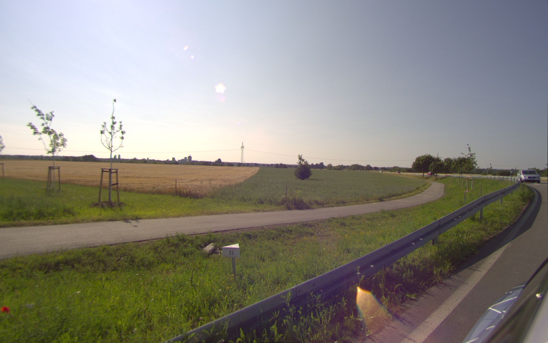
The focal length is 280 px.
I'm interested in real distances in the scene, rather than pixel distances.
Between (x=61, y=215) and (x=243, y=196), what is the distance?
10059 mm

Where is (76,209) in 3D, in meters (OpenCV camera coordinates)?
(-7.58, 1.57, 11.12)

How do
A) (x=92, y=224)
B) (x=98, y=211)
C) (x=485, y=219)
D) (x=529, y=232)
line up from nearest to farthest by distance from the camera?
(x=529, y=232) < (x=485, y=219) < (x=92, y=224) < (x=98, y=211)

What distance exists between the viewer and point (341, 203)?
66.6ft

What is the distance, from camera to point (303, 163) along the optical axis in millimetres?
76562

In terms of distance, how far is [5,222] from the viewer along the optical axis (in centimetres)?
846

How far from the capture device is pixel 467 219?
314 inches

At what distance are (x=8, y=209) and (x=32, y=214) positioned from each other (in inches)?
41.0

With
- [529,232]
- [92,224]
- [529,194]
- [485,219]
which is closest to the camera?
[529,232]

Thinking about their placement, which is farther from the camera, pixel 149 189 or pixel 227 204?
pixel 149 189

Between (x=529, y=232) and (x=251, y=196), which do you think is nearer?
(x=529, y=232)

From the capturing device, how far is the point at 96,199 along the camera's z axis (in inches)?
596

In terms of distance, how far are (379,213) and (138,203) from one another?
12.6 m

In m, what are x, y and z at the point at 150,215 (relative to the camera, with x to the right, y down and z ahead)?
(-4.55, 1.72, 10.79)

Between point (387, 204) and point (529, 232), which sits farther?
point (387, 204)

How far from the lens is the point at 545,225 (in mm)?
7624

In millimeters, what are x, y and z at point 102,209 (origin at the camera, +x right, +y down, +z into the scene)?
(-7246, 1721, 12252)

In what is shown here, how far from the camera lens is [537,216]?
29.0ft

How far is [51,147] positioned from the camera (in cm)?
1999

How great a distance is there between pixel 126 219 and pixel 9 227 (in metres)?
3.08

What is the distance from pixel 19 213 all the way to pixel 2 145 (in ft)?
92.8

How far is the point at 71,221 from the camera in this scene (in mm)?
9264

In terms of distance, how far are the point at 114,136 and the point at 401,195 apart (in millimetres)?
31350
